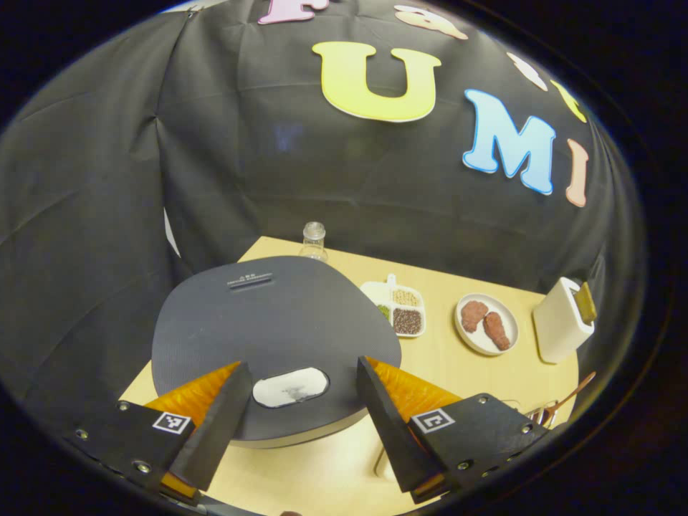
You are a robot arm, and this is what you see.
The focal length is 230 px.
Tell me the distance between the camera and the rice cooker located at (274, 337). (Unit: centimetres) No need to be exact. 20
What's the z-distance of the spot at (446, 119) from the camera? (Unit: centimetres) No need to be exact. 47
How much depth separates the spot at (169, 122) from the spot at (188, 233)? (Unit: centimetres) No need to be exact. 27
From this vantage point, how far off is the spot at (360, 284)? (Unit: centimetres) No need to be exact. 61
Okay, the spot at (190, 245) versus the spot at (148, 203): which one's closer to the camera? spot at (148, 203)
Camera-to-spot at (380, 236) range? (Unit: centimetres) No need to be exact. 70
